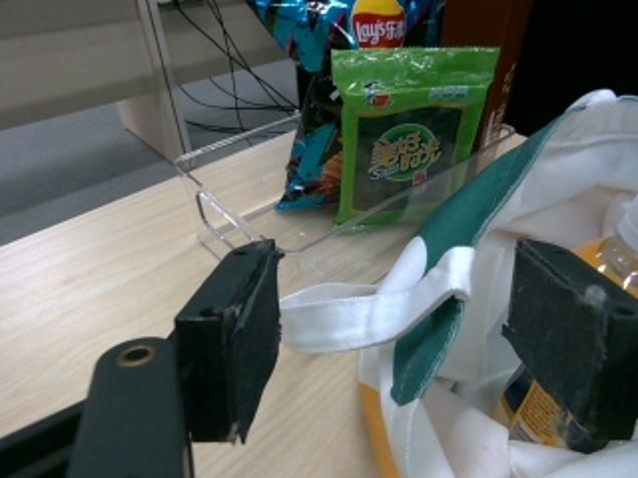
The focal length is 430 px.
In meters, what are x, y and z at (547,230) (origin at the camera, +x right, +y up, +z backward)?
(0.182, 0.007, -0.327)

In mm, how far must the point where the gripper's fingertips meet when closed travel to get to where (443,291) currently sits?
50

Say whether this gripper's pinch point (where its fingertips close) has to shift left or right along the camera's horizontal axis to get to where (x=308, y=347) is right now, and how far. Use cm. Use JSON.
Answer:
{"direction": "left", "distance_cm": 2.5}

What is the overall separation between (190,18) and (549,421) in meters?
1.608

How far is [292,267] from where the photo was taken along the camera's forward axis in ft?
0.878

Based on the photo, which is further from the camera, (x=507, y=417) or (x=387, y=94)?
(x=387, y=94)

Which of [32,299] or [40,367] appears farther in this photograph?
[32,299]

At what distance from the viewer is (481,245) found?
1.110ft

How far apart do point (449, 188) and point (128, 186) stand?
5.222ft

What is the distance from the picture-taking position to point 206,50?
5.152 ft

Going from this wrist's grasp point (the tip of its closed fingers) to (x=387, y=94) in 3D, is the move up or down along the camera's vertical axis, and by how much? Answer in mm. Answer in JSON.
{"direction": "up", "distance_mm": 106}

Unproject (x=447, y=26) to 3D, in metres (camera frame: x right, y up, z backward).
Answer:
(0.096, 0.158, -0.312)

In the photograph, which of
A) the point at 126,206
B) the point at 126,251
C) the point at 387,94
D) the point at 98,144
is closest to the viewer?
the point at 387,94

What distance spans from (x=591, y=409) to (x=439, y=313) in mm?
103

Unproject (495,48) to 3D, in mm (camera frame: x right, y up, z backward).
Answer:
(123, 133, -290)

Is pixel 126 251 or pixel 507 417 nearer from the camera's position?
pixel 507 417

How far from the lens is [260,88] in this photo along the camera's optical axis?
84.47 inches

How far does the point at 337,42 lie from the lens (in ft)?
1.011

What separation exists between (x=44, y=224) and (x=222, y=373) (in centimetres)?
170.3

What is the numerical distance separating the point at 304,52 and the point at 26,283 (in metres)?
0.279

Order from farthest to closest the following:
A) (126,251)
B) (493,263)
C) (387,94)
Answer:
(126,251)
(493,263)
(387,94)

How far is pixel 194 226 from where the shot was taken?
410 millimetres

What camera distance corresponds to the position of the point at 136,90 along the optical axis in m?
1.509

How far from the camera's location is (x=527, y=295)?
90 millimetres

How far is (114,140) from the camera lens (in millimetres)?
1980

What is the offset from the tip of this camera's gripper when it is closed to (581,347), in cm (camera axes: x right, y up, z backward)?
(2.5, -1.1, 4.1)

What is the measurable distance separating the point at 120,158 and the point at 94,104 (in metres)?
0.433
